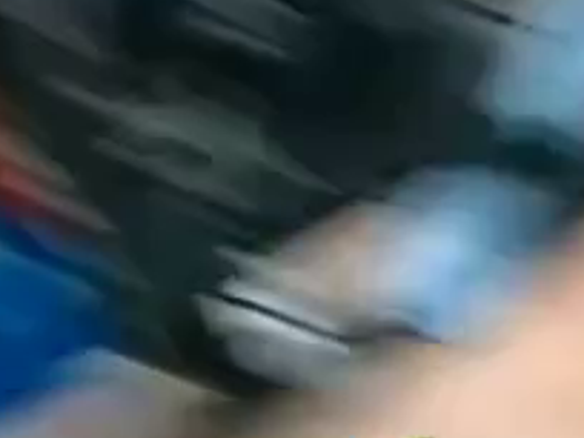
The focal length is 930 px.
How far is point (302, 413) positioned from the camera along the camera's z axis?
73.5cm

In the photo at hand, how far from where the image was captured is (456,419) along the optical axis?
0.65 m

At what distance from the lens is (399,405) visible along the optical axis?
0.69 meters

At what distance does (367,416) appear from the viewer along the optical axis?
696 mm
